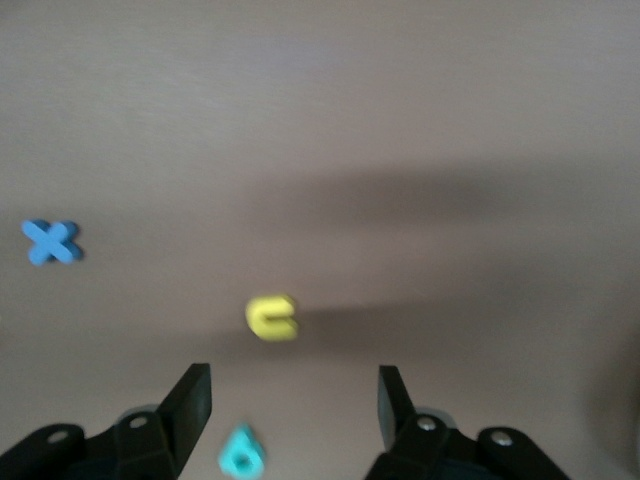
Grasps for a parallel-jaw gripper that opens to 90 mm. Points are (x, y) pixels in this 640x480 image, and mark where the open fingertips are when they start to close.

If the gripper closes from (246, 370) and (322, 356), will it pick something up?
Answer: No

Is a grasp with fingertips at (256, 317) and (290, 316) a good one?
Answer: No

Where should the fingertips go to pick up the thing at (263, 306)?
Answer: [[233, 322], [312, 309]]

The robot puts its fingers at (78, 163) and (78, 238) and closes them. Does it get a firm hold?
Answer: No

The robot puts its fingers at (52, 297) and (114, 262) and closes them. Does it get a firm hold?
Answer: No

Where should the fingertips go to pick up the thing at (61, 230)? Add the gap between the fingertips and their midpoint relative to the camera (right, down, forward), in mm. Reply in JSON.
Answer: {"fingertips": [[15, 240], [97, 237]], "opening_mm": 46, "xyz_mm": [-148, -1, 212]}

